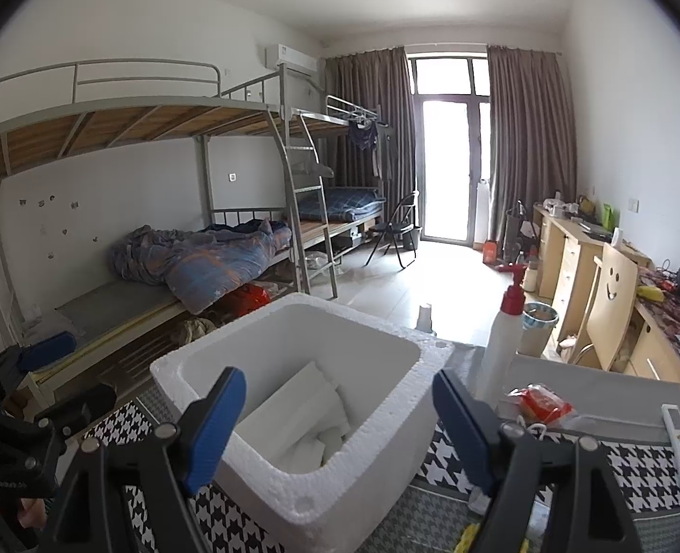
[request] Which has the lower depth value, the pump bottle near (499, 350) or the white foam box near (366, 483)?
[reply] the white foam box
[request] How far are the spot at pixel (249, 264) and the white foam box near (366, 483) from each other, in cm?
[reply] Straight line: 149.6 cm.
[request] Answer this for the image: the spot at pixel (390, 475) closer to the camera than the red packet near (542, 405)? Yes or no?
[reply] Yes.
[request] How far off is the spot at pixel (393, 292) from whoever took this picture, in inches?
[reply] Approximately 96.3 in.
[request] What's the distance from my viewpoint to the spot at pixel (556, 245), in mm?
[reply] Depth: 1924 mm.
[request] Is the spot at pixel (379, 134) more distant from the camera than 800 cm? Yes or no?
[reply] No.
